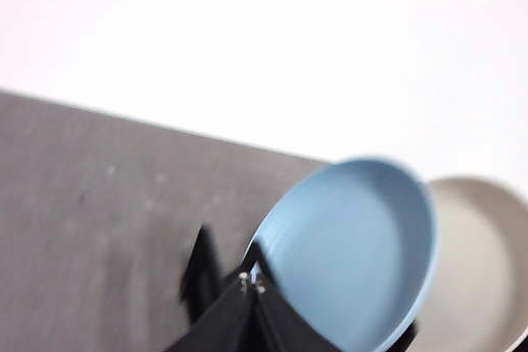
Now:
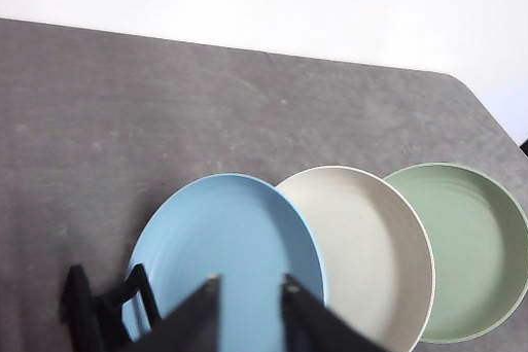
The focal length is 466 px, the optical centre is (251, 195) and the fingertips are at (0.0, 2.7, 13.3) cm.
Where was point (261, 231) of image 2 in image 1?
[378, 215]
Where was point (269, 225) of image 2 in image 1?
[385, 210]
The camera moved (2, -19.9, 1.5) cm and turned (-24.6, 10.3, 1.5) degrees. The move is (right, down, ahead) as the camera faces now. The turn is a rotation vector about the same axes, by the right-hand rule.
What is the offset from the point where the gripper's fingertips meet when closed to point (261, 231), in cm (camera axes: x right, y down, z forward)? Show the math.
In image 1: (378, 215)
Lens distortion: small
Without the rotation = (378, 215) rotated by (24.6, -10.3, -1.5) degrees = (294, 5)
Parallax in y = 5 - 231 = -226 px
Pixels from centre = 5 - 195 = -190 px
Depth = (focal length * move down - pixels from centre * move ahead) / parallax = (466 * (-19.9) - (-190) * 1.5) / (-226) = (-9273.4 - (-285)) / (-226) = -8988.4 / (-226) = 39.8 cm
Right of the camera = (x - centre x) * depth / focal length = (261 - 251) * 39.8 / 466 = 0.9 cm
Down from the camera = (y - centre y) * depth / focal length = (231 - 195) * 39.8 / 466 = 3.1 cm
Offset = (right, down, depth) - fingertips = (0.9, 3.1, 39.8) - (0.0, 2.7, 13.3) = (0.9, 0.4, 26.5) cm
Between the fingers? no
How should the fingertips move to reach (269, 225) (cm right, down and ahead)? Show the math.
In image 1: (385, 210)
Lens distortion: small
Without the rotation = (385, 210) rotated by (24.6, -10.3, -1.5) degrees = (302, 0)
Parallax in y = 0 - 225 = -225 px
Pixels from centre = 0 - 195 = -195 px
Depth = (focal length * move down - pixels from centre * move ahead) / parallax = (466 * (-19.9) - (-195) * 1.5) / (-225) = (-9273.4 - (-292.5)) / (-225) = -8980.9 / (-225) = 39.9 cm
Right of the camera = (x - centre x) * depth / focal length = (269 - 251) * 39.9 / 466 = 1.5 cm
Down from the camera = (y - centre y) * depth / focal length = (225 - 195) * 39.9 / 466 = 2.6 cm
Offset = (right, down, depth) - fingertips = (1.5, 2.6, 39.9) - (0.0, 2.7, 13.3) = (1.5, -0.1, 26.6) cm
Between the fingers? no
